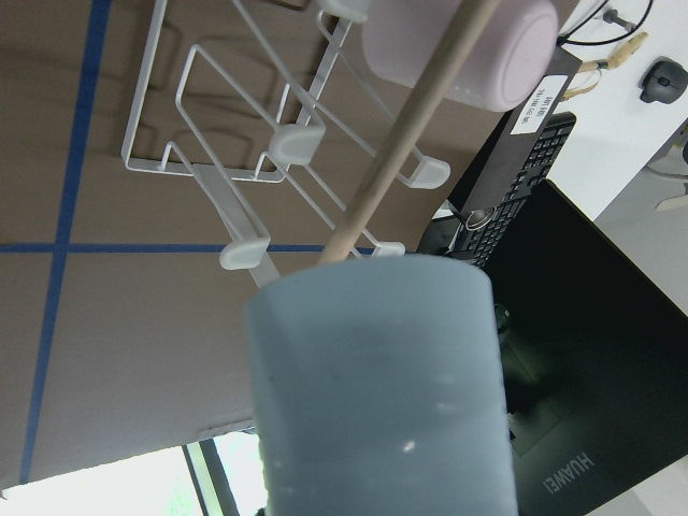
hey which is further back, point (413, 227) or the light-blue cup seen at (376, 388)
The farther one is point (413, 227).
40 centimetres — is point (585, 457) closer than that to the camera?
No
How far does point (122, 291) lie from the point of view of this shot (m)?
That's 0.455 metres.
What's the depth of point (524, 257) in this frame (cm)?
The camera is 65.2 centimetres from point (524, 257).
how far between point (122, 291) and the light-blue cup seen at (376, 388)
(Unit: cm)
Close to 40.6 centimetres.
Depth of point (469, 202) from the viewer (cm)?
70.6 centimetres.
